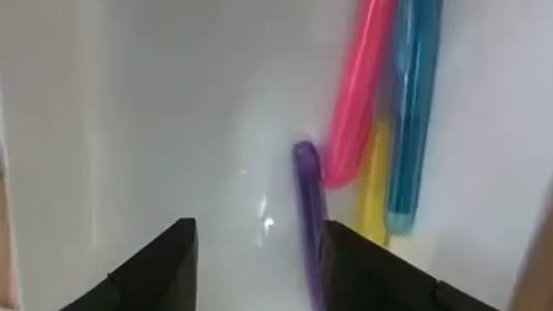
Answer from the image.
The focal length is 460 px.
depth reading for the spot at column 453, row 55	0.17 metres
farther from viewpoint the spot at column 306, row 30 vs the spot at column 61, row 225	the spot at column 61, row 225
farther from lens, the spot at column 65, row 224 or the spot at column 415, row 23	the spot at column 65, row 224
